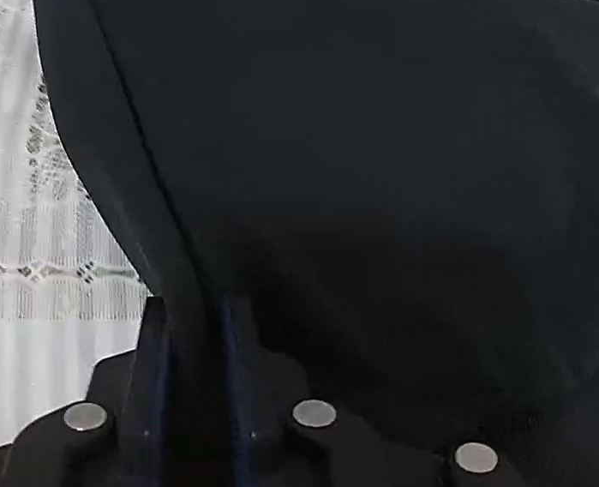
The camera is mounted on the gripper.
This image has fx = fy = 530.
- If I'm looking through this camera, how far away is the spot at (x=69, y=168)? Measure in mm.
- ~142 mm
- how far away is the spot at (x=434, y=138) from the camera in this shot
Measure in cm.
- ~17.7 cm
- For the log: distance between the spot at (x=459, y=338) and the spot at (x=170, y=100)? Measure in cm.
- ~11.3 cm
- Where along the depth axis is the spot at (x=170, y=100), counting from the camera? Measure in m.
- ~0.157 m
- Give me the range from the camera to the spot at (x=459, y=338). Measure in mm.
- ~145 mm
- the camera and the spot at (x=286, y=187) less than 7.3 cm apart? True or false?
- False
